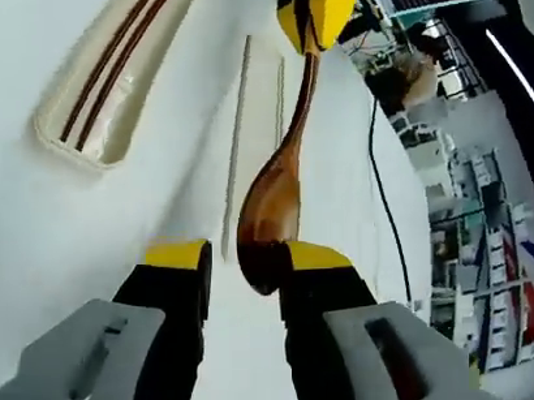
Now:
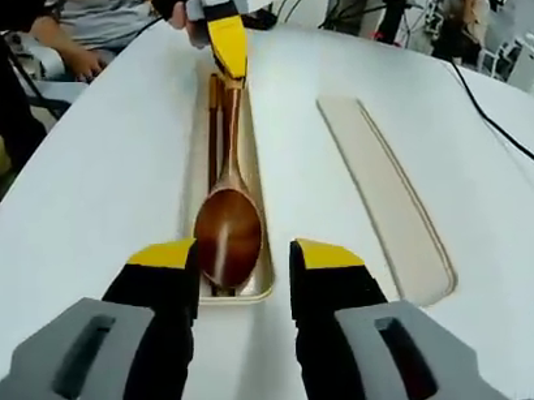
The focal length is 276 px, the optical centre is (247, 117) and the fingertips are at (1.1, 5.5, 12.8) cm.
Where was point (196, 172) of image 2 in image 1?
[104, 22]
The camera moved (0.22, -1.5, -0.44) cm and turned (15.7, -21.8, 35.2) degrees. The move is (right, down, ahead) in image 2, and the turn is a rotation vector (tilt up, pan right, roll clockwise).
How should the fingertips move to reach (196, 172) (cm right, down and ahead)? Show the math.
In image 1: (104, 22)
Lens distortion: too large to triangulate
Depth by eye ≈ 20.4 cm
Right of the camera ≈ -3.9 cm
Down from the camera ≈ 4.2 cm
Offset = (right, down, depth) - fingertips = (-3.9, 4.2, 20.4) - (1.1, 5.5, 12.8) = (-5.0, -1.3, 7.6) cm
Would closing now pinch that exact spot? no
